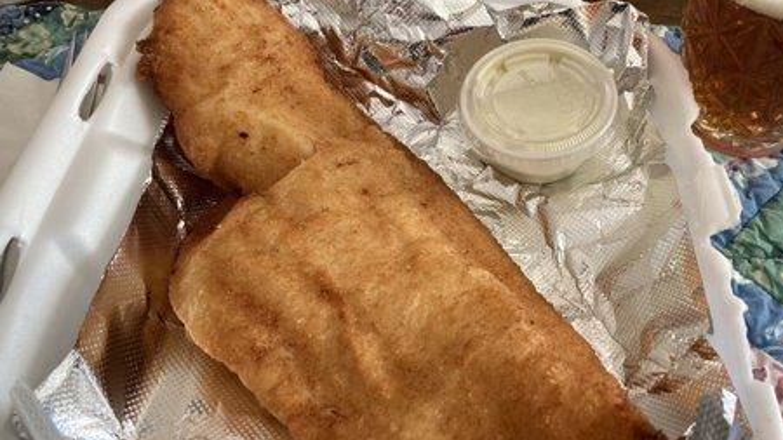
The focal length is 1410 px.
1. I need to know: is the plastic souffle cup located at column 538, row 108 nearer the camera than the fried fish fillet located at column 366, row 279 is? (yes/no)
No.
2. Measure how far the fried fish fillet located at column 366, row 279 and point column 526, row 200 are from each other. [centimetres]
8.9 centimeters.
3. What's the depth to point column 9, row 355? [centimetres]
44.8 centimeters.
